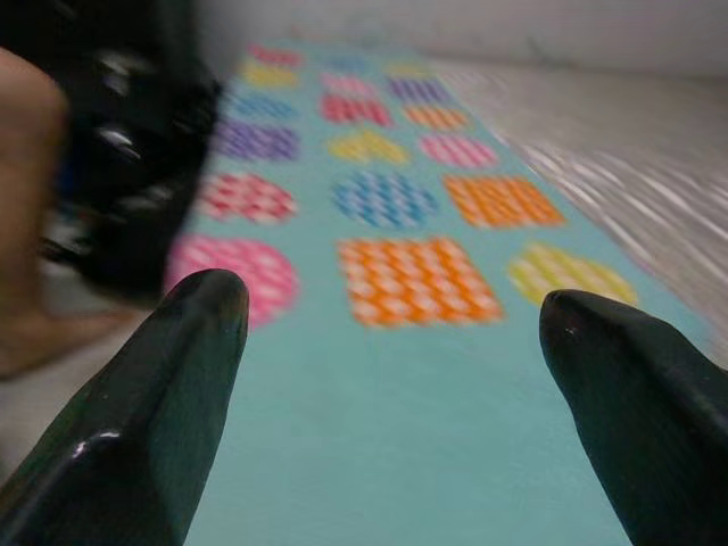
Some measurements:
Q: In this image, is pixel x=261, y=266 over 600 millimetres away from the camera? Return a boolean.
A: False
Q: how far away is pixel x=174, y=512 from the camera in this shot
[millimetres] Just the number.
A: 66
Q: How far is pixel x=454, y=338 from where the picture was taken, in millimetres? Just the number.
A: 394
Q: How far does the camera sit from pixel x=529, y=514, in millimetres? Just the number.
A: 272
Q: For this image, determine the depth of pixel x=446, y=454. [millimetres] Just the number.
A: 300
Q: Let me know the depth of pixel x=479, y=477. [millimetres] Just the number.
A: 290
